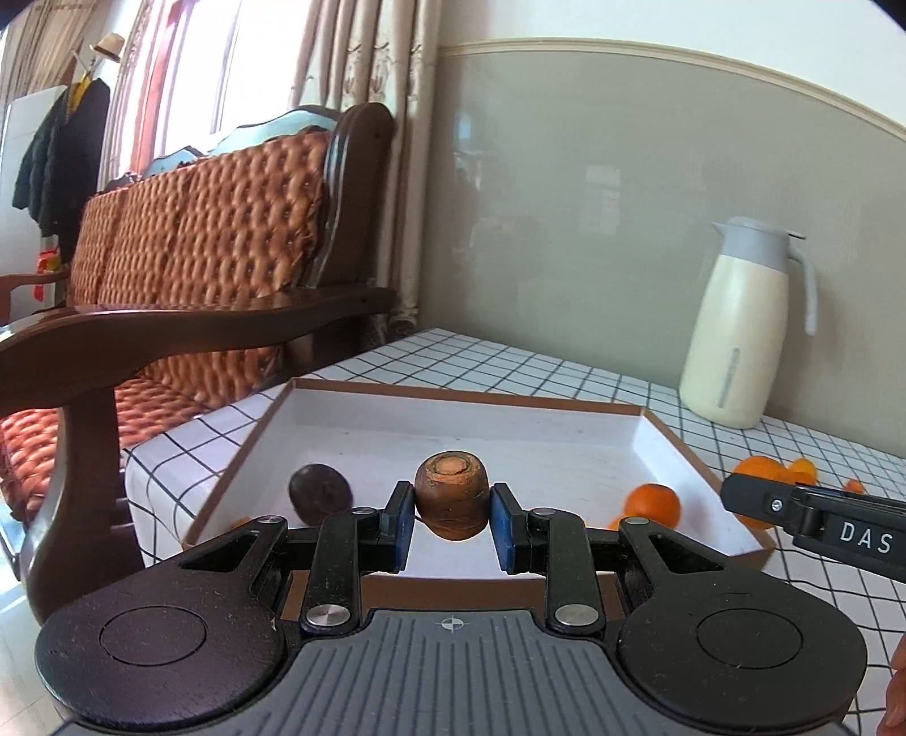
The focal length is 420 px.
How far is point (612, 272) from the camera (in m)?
0.622
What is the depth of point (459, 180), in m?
0.691
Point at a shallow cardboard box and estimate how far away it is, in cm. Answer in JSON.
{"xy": [470, 397], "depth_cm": 36.8}
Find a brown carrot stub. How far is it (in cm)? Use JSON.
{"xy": [452, 493], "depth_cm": 13.4}
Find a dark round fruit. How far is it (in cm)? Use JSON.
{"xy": [320, 491], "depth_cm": 24.0}
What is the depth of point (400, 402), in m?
0.363
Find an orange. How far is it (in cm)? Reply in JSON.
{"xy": [653, 504], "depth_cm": 25.8}
